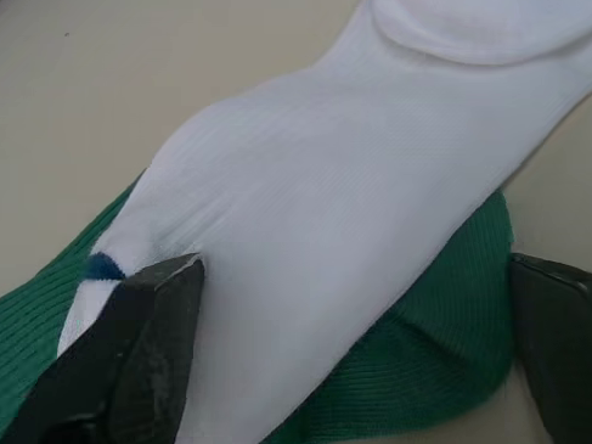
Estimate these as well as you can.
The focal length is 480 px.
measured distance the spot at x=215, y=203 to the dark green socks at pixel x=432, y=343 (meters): 0.055
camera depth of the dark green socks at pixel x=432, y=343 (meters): 0.092
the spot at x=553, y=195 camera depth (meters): 0.109
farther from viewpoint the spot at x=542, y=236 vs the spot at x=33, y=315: spot at x=33, y=315
